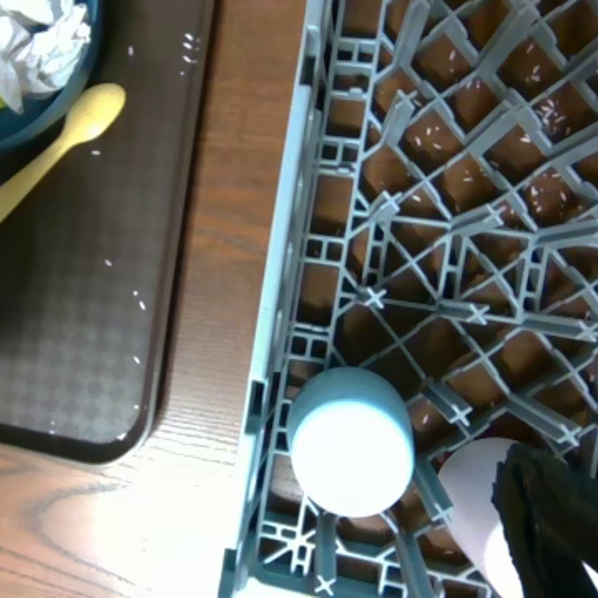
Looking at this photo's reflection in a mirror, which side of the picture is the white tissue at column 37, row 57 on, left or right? right
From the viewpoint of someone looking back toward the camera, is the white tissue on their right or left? right
